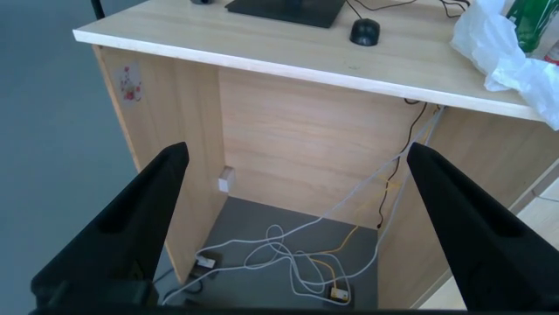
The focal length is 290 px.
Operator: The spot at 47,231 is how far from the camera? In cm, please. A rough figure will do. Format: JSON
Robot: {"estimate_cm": 122}
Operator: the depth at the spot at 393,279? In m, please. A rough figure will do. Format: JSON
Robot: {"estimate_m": 1.02}
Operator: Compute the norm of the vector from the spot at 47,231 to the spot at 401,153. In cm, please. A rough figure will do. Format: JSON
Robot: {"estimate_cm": 146}
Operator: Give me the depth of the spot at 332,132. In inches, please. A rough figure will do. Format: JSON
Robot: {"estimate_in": 41}
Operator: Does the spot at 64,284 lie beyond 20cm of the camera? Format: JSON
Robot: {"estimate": false}
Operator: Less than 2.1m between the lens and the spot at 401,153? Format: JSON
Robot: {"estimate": true}
